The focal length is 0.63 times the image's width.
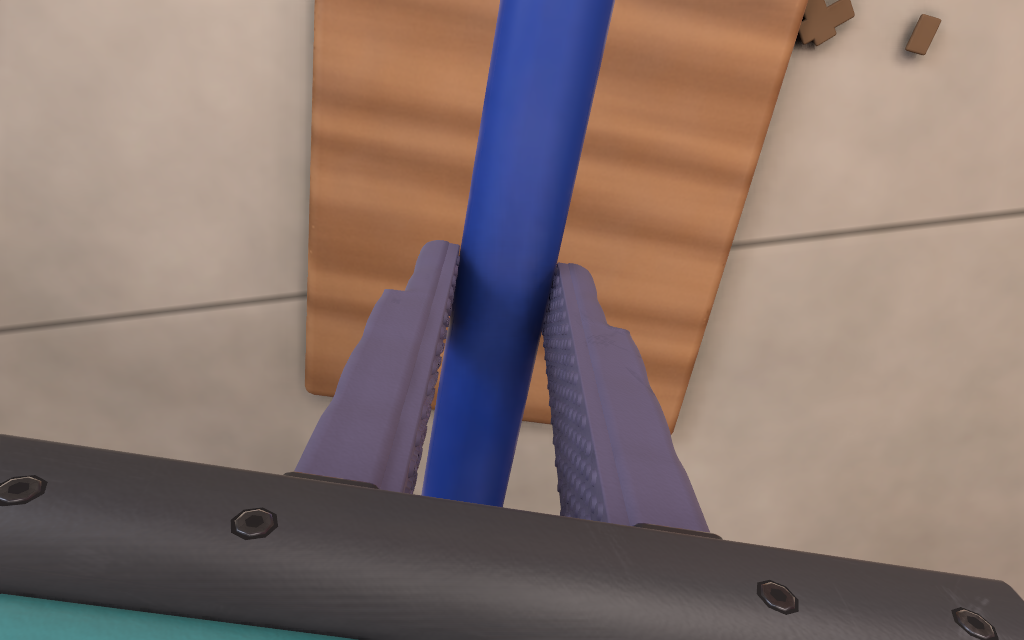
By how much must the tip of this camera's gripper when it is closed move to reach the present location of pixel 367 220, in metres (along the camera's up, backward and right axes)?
(0.058, -0.242, -0.097)

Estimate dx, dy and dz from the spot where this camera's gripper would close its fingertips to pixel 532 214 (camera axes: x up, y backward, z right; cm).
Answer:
(1.9, 2.5, 0.9)

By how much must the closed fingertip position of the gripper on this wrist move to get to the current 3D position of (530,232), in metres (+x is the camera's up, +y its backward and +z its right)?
(0.015, 0.022, 0.008)

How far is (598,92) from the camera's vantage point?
1.364ft

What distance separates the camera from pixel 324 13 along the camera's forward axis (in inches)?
15.55

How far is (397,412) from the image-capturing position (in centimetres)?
11.2

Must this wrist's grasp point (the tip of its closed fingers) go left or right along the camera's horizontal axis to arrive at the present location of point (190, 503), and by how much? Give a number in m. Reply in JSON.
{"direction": "left", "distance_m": 0.032}

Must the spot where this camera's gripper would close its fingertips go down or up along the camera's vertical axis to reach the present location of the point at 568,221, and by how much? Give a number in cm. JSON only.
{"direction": "up", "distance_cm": 5.8}

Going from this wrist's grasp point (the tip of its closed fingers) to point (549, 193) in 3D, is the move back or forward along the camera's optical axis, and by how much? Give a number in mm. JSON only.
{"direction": "back", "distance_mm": 26}

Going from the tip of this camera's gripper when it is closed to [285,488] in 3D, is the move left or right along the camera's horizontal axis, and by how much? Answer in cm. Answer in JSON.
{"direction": "left", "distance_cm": 2.3}

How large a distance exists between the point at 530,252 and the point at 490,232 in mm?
13

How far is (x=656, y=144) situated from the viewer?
1.410 feet

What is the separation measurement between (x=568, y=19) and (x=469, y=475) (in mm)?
142

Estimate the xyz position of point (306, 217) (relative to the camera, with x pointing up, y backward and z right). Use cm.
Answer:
(7.3, -46.7, -14.7)

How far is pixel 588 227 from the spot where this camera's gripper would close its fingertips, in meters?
0.258

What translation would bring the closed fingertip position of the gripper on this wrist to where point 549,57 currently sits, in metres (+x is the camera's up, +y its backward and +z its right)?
(0.057, 0.041, 0.013)

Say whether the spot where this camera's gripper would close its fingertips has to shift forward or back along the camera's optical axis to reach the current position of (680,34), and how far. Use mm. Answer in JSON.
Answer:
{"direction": "forward", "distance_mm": 194}

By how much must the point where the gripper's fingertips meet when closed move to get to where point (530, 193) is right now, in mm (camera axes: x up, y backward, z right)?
(25, 27, 8)

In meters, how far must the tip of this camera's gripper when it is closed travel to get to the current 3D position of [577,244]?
0.259
